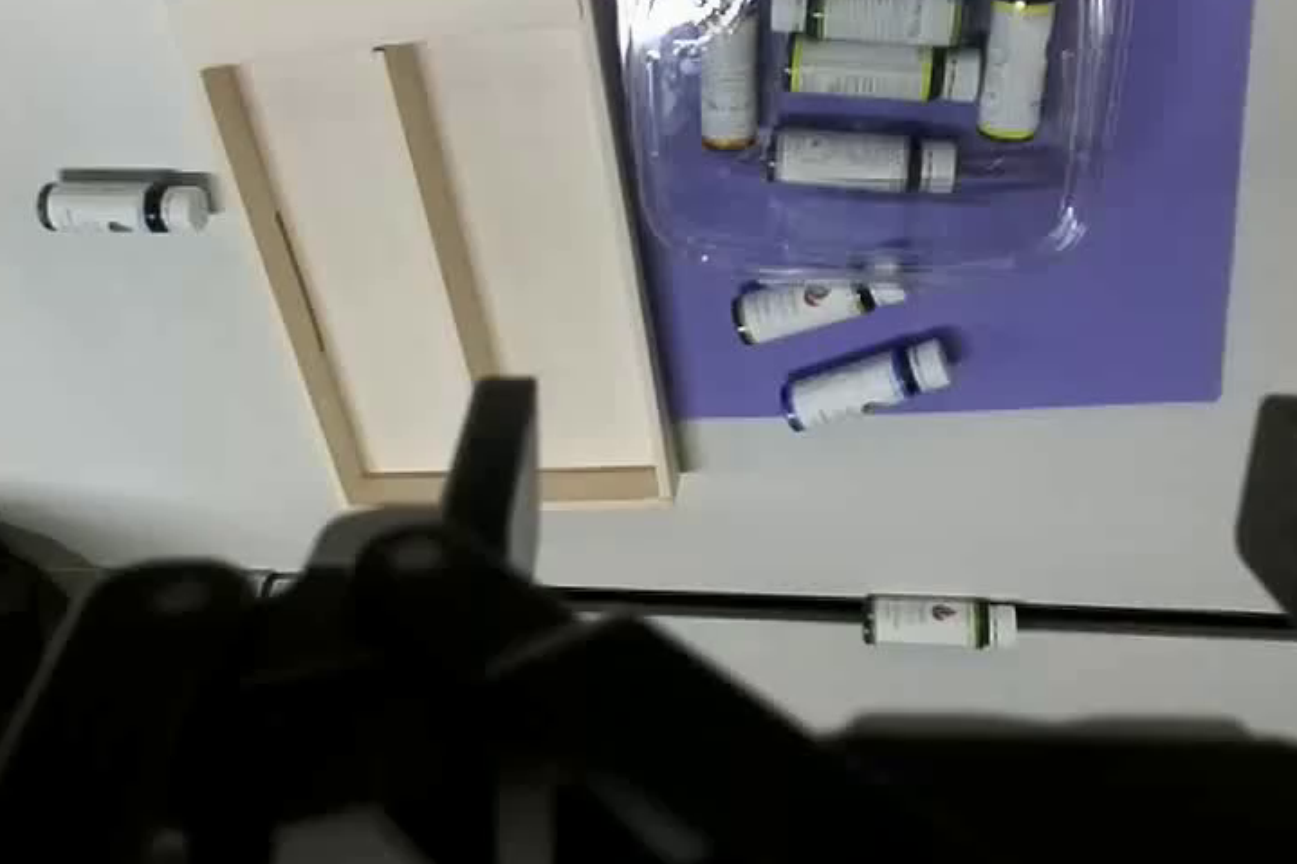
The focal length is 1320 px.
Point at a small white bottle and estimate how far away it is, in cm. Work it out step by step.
Pixel: (904, 372)
Endpoints: (783, 410), (946, 359)
Size in the image = √((946 - 783)² + (410 - 359)²) = 171 px
Real size ≈ 8.0 cm
Depth = focal length × real size / size in the image = 1320 × 8.0 / 171 = 61.8 cm
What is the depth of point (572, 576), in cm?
73.5
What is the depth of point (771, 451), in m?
0.669
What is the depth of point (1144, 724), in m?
0.725
